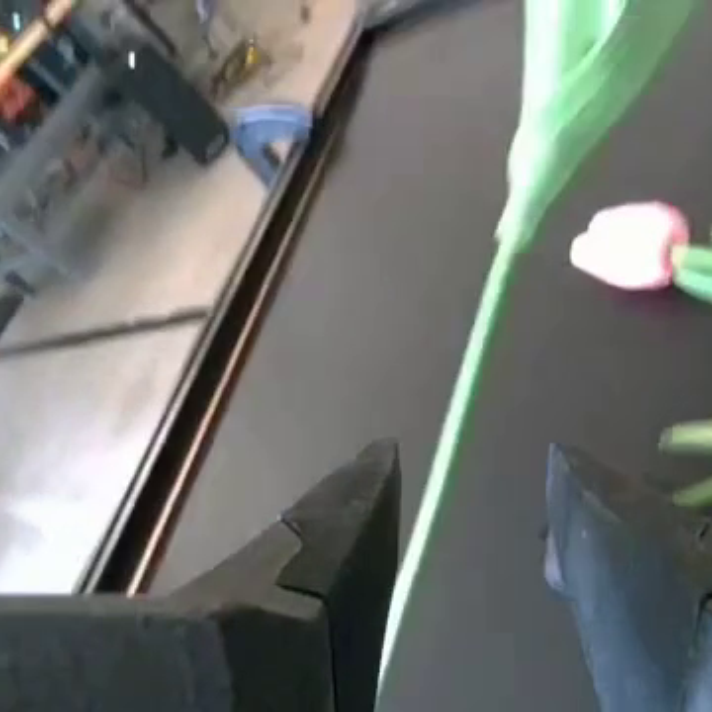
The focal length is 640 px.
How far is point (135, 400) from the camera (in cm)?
238.1
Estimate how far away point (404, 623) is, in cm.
24.8
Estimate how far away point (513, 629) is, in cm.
22.4
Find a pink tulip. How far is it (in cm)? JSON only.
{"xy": [637, 230], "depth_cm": 26.3}
